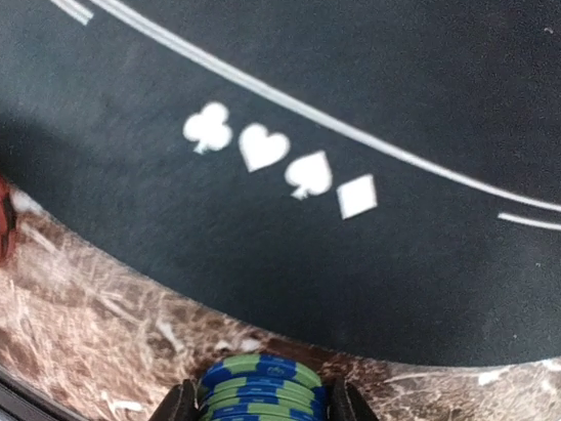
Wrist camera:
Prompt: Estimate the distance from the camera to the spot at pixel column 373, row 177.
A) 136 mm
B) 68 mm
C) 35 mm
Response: B

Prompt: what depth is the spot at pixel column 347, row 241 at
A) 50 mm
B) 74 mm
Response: B

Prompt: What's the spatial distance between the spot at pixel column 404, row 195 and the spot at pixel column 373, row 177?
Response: 8 mm

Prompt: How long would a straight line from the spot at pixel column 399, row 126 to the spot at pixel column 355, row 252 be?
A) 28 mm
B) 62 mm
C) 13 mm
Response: A

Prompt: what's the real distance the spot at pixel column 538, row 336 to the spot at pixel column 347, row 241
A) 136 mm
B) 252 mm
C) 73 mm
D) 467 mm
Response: C

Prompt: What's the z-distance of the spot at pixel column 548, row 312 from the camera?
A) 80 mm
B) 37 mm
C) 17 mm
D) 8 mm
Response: A

